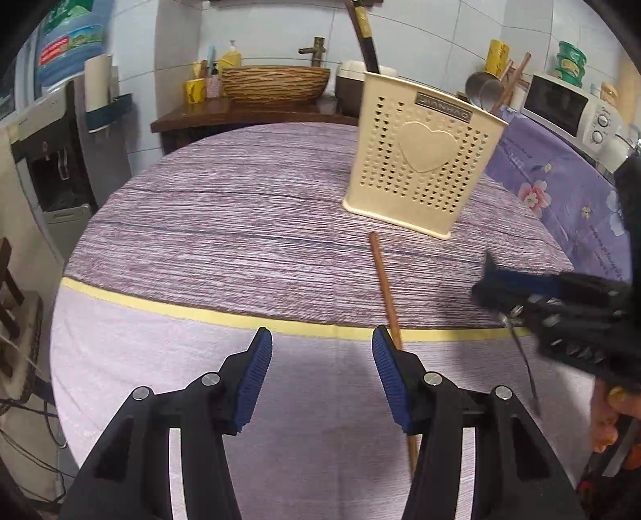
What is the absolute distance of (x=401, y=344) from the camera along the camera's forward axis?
6.52 inches

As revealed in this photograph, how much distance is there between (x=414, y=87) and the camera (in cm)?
16.5

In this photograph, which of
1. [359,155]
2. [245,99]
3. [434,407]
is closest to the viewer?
[434,407]

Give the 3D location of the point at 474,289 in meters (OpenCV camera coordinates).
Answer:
(0.103, 0.019, 0.144)

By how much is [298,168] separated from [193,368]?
293mm

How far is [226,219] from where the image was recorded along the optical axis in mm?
243

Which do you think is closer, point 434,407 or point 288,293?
point 434,407

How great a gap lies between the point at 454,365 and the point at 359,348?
0.256 feet

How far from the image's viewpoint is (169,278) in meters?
0.18

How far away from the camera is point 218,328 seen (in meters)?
0.16

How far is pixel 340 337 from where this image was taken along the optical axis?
169 mm

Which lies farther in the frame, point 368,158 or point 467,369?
point 368,158

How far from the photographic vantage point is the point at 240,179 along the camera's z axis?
1.005ft

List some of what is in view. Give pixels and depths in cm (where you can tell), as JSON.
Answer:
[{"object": "round table", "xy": [224, 223], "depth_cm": 23.9}, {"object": "water dispenser", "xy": [50, 158]}, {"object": "brown chopstick", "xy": [387, 292], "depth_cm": 19.7}, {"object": "cream perforated utensil holder", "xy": [423, 158], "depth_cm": 21.0}, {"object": "yellow band", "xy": [159, 308]}, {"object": "wicker basket", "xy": [277, 83], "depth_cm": 59.7}]

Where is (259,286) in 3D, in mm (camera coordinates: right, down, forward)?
(-48, 21, 191)

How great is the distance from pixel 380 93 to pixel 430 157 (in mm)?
77

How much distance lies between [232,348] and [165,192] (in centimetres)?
24.2

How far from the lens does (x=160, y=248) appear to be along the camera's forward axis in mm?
205
